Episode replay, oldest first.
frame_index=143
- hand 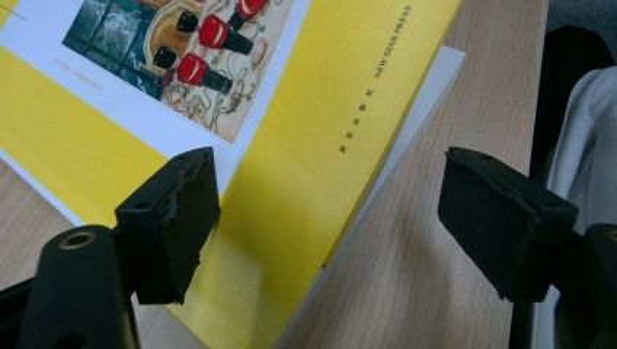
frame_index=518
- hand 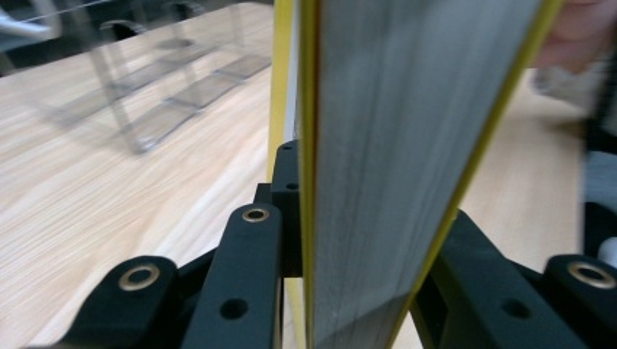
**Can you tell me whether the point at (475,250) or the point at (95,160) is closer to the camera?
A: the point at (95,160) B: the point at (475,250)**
B

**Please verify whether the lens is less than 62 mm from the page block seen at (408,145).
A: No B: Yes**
B

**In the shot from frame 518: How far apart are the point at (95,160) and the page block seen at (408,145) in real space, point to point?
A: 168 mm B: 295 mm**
B

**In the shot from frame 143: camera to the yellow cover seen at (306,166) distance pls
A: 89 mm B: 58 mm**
A

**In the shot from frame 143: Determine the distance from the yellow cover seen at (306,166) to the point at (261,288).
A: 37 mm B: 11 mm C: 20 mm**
A

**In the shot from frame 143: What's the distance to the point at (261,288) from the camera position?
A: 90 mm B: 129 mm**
A

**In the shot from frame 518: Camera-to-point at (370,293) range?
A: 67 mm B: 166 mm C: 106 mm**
A

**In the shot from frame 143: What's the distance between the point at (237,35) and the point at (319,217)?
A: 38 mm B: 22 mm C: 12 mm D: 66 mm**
D

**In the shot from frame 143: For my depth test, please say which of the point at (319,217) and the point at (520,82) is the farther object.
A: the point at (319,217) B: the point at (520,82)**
B

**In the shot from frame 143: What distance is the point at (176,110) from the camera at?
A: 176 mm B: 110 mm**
B

